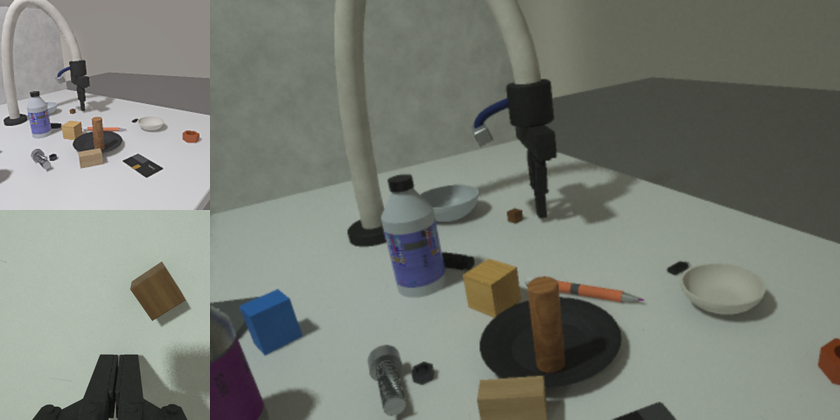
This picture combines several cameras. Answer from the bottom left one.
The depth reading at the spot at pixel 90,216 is 13.7 centimetres.
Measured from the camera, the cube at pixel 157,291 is 12.6 centimetres away.
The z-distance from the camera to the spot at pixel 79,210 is 13.7 centimetres.
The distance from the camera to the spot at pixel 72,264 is 14.6 centimetres.
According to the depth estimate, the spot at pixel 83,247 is 14.3 centimetres from the camera.
